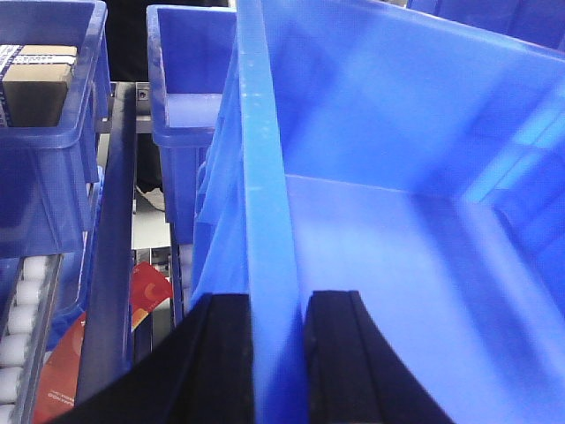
Checking the point at (406, 260) against the point at (516, 381), the farther from the camera turns out to be the point at (406, 260).
Checking the point at (485, 374) against the blue bin located at (379, 221), the farther from the camera turns out to be the blue bin located at (379, 221).
Checking the point at (521, 367) against the point at (23, 307), the farther from the camera turns out to be the point at (23, 307).
